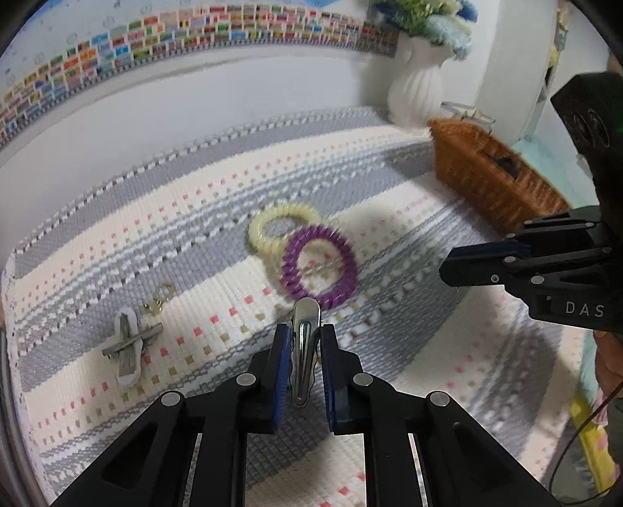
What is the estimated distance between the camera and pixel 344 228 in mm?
199

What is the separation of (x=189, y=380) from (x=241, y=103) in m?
0.305

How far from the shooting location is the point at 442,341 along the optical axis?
0.142 meters

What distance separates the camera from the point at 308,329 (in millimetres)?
119

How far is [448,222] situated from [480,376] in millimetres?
150

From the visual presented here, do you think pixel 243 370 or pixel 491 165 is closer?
pixel 243 370

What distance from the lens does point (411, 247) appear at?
0.630 ft

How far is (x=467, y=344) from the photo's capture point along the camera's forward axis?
5.52 inches

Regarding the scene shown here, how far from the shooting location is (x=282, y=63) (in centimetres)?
25.8

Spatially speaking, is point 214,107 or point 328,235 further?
point 214,107

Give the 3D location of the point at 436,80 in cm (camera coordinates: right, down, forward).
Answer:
(20.3, -28.4, 29.2)

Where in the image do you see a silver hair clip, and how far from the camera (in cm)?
[305,353], 11.4 cm

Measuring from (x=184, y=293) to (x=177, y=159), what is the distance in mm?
165

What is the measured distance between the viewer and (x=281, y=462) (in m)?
0.092

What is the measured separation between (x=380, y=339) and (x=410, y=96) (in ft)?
1.212

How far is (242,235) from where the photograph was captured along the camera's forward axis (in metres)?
0.184

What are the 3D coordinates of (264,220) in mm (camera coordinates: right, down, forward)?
(-36, -26, 187)

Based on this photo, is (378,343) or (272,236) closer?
(378,343)
